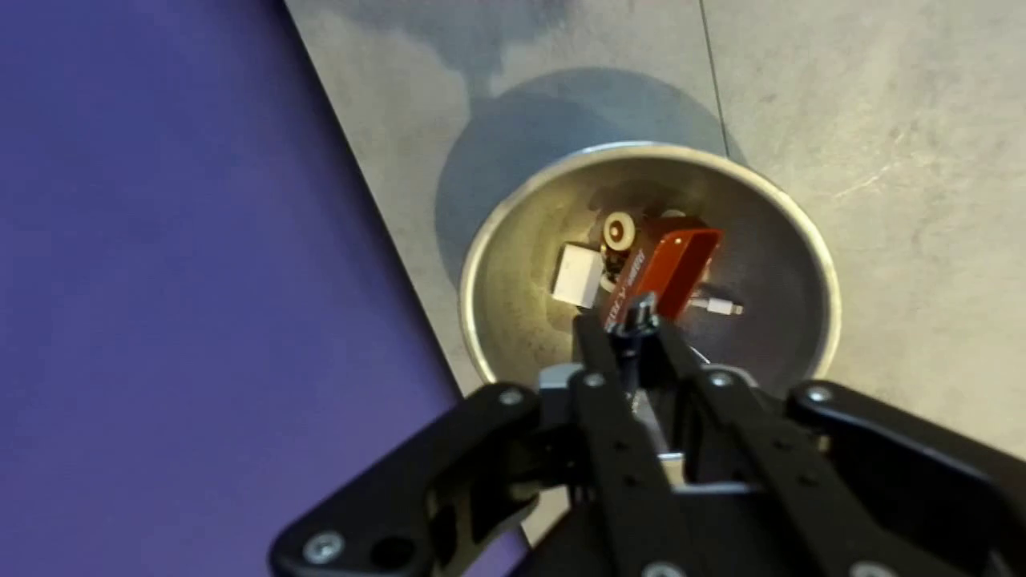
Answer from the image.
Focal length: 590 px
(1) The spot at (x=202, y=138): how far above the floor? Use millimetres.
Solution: 76
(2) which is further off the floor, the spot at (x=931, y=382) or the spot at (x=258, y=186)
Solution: spot at (x=258, y=186)
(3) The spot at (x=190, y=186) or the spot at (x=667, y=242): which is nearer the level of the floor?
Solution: spot at (x=667, y=242)
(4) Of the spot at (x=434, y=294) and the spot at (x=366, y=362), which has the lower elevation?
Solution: spot at (x=434, y=294)
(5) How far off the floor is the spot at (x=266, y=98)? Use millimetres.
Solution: 29
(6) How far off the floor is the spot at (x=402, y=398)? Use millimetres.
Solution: 39
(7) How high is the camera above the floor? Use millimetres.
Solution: 347
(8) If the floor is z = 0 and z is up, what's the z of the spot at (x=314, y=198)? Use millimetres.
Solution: 35
